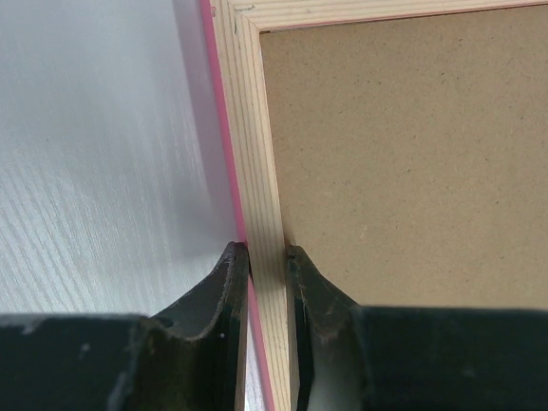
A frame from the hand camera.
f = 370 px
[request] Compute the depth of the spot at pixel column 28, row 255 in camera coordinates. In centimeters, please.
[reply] About 13 centimeters.
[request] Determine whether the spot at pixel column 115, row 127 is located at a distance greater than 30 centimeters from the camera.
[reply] Nope.
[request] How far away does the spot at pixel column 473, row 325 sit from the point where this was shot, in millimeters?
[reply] About 34 millimeters.
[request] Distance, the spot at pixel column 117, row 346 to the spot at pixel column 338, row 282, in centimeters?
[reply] About 14 centimeters.
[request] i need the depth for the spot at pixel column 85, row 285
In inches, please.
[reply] About 5 inches.
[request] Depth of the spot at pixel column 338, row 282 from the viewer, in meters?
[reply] About 0.17 meters.
